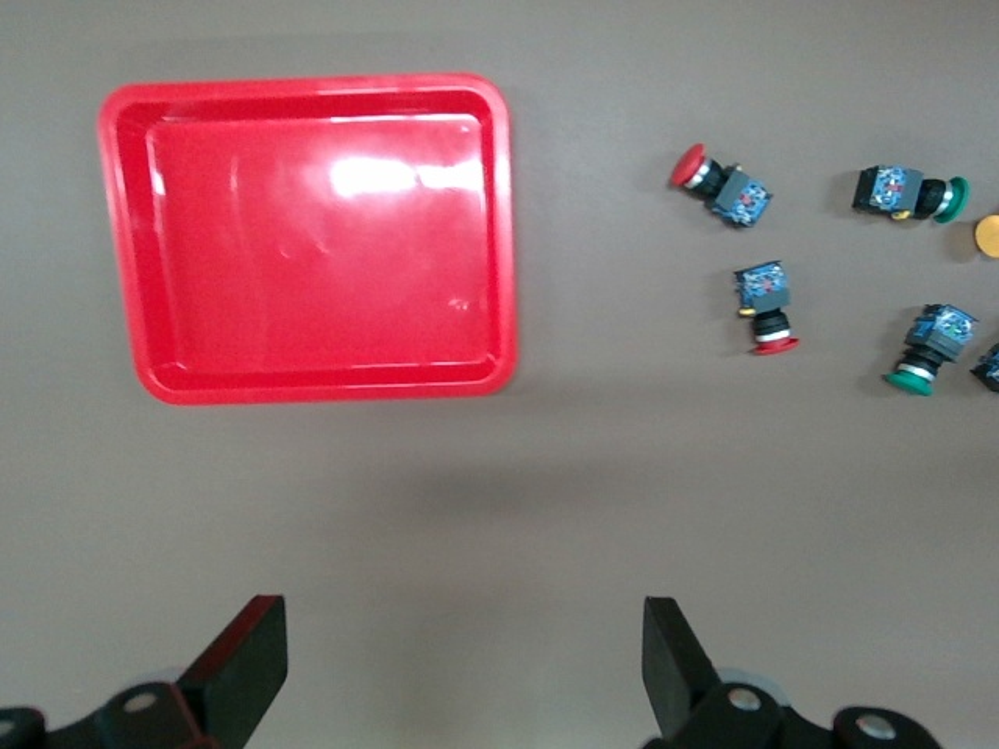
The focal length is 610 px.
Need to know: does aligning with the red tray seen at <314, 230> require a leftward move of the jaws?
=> Yes
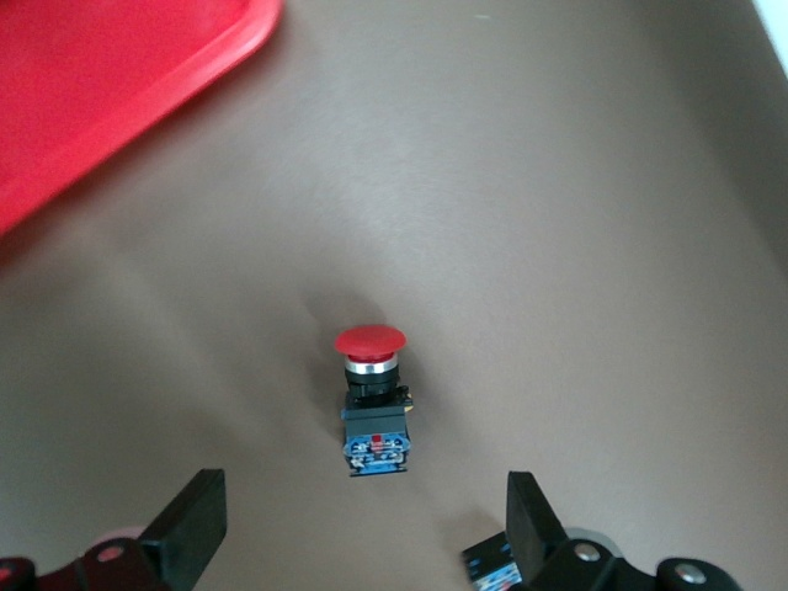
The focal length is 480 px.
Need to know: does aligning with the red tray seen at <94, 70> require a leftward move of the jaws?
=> Yes
